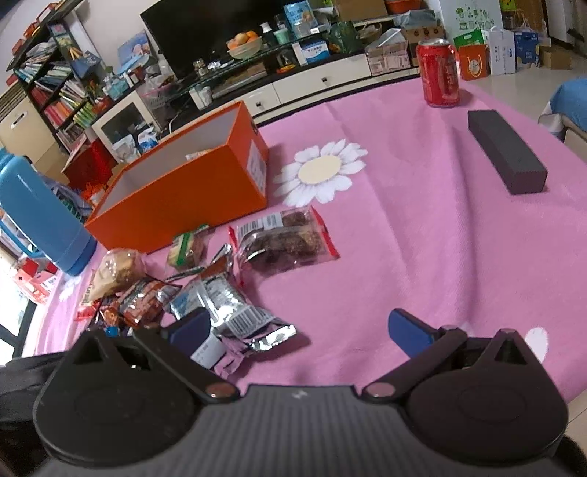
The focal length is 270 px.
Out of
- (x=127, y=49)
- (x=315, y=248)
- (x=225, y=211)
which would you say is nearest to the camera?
(x=315, y=248)

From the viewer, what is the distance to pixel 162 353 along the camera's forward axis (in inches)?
2.71

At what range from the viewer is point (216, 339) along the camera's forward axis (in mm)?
196

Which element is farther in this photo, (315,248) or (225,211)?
(225,211)

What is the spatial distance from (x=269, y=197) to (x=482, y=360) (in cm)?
32.9

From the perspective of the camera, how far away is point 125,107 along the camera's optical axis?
1.391m

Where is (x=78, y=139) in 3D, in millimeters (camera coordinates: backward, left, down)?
(-1503, 1774, -829)

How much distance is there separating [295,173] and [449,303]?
0.274m

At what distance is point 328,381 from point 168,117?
195.1 centimetres

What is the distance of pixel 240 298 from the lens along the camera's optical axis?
214mm

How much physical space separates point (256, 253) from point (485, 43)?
1908 millimetres

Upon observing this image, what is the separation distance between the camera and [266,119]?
1518mm

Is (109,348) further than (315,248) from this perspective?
No

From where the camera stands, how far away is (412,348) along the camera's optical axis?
10.2 centimetres

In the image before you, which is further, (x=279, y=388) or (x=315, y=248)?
(x=315, y=248)

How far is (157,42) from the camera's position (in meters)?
1.278

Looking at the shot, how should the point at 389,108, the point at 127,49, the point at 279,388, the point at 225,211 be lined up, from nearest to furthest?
the point at 279,388 < the point at 225,211 < the point at 389,108 < the point at 127,49

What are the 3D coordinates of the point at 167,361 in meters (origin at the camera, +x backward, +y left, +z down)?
(-0.065, 0.038, 0.033)

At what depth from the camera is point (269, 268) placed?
27.0 centimetres

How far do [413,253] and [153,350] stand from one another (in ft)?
0.709

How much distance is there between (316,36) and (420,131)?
1.361 metres

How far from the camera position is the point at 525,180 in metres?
0.208

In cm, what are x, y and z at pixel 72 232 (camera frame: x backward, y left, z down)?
(-45.5, 51.9, -2.5)
